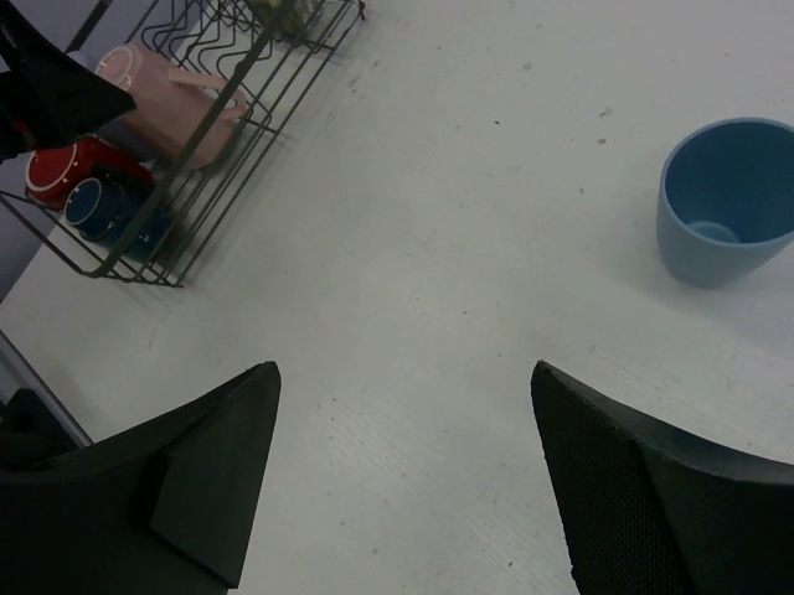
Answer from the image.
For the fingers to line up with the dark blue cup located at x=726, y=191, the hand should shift 211 mm to the right.
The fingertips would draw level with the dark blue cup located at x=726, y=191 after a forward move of 179 mm.
